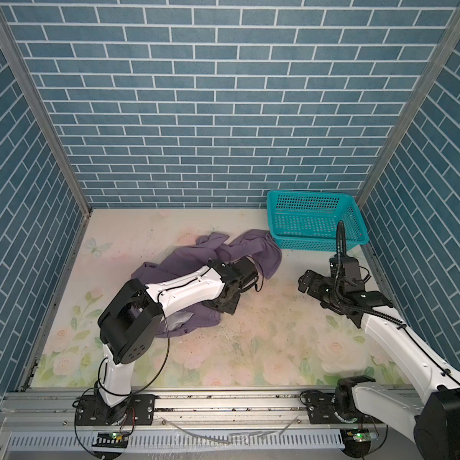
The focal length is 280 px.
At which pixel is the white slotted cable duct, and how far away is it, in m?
(314, 439), 0.715 m
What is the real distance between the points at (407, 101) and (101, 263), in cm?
118.7
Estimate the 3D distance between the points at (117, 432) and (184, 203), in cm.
85.4
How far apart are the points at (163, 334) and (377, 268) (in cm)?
84.7
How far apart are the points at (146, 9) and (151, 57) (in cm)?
11.1
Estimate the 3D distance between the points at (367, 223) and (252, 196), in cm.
49.6
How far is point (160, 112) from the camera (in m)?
0.937
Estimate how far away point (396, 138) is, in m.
0.994
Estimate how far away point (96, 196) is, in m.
1.216
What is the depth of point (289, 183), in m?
1.168
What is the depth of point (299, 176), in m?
1.138
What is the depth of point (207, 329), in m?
0.892
